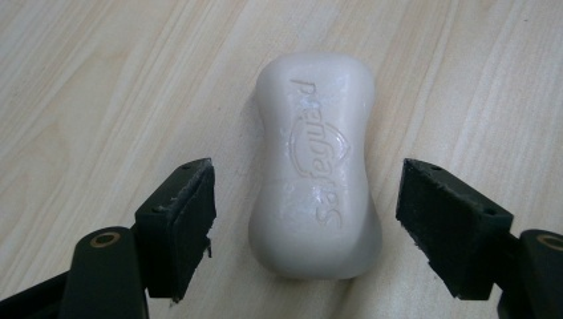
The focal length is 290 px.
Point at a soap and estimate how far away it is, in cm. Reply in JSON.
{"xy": [314, 225], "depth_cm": 10.0}
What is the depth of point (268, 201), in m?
0.105
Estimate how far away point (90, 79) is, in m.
0.158
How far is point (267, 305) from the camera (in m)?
0.124
